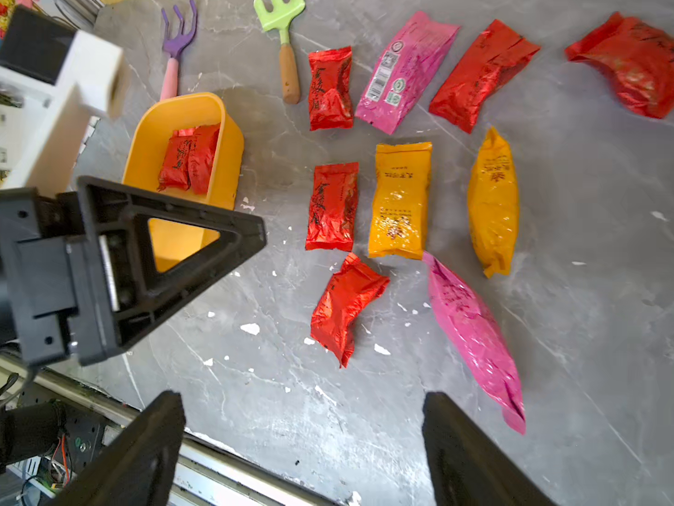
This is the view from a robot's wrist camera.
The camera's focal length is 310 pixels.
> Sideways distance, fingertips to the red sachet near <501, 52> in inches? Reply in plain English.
Approximately 7.8 in right.
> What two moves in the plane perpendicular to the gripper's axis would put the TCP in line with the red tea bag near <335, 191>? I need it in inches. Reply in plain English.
In the gripper's own frame, pointing the fingers straight at the red tea bag near <335, 191> calls for a shift of 1.7 in right and 1.1 in down.
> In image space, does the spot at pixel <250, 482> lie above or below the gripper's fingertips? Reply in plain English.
In the photo, the spot at pixel <250, 482> is below the gripper's fingertips.
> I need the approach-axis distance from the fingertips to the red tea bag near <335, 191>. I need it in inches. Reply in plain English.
That'd be 10.3 in.
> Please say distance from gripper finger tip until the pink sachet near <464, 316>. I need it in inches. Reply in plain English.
The gap is 8.0 in.
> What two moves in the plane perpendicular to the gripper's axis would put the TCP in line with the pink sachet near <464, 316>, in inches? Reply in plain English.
It's 5.2 in right and 3.1 in down in the gripper's frame.
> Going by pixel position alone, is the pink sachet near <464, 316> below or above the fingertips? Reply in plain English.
In the image, the pink sachet near <464, 316> is above the fingertips.
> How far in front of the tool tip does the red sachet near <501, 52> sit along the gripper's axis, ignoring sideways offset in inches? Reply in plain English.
Looks like 11.1 in.
